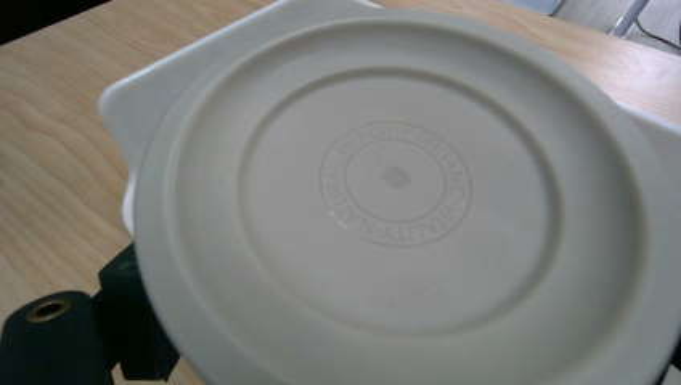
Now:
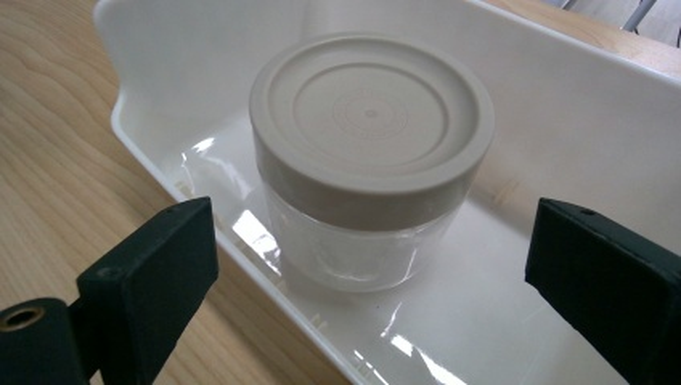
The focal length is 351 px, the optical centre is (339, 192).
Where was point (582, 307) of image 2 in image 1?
on the gripper
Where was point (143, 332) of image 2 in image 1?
on the gripper
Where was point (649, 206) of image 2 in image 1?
out of view
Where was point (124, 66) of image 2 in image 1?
[133, 151]
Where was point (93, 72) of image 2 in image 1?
[96, 128]
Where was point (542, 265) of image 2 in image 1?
on the gripper
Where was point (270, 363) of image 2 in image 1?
out of view
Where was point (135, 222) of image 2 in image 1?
hidden
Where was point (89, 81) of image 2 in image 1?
[91, 138]
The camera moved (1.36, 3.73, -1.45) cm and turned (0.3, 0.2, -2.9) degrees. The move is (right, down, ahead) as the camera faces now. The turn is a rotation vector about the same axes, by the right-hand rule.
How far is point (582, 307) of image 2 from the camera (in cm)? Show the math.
Match in image 1: it moves with the camera, so can't triangulate
Depth ≈ 7.8 cm
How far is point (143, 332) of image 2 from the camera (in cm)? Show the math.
Match in image 1: it moves with the camera, so can't triangulate
Depth ≈ 6.3 cm
